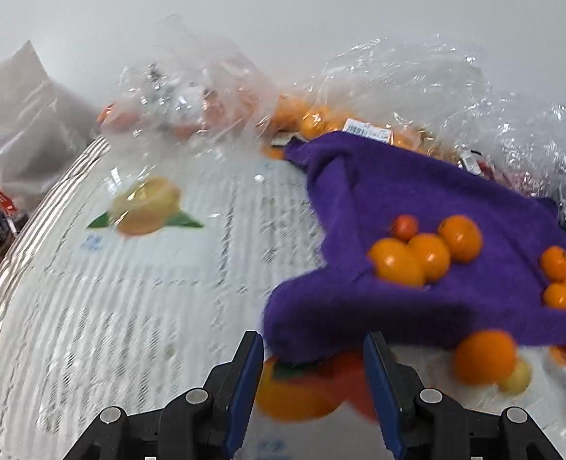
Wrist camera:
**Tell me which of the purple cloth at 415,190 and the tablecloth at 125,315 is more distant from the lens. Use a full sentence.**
Seen from the camera, of the purple cloth at 415,190 and the tablecloth at 125,315 the further one is the purple cloth.

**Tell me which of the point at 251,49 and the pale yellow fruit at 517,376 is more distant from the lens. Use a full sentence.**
Seen from the camera, of the point at 251,49 and the pale yellow fruit at 517,376 the further one is the point at 251,49.

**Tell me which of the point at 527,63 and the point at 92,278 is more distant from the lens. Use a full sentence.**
Seen from the camera, of the point at 527,63 and the point at 92,278 the further one is the point at 527,63.

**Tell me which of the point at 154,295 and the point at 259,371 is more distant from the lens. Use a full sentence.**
Seen from the camera, of the point at 154,295 and the point at 259,371 the further one is the point at 154,295.

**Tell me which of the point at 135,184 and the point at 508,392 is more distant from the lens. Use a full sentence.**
Seen from the camera, of the point at 135,184 and the point at 508,392 the further one is the point at 135,184.

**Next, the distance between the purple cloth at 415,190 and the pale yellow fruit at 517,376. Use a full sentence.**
The direct distance between the purple cloth at 415,190 and the pale yellow fruit at 517,376 works out to 22.4 centimeters.

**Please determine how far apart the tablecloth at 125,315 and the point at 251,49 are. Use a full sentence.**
The 3D distance between the tablecloth at 125,315 and the point at 251,49 comes to 38.1 centimeters.

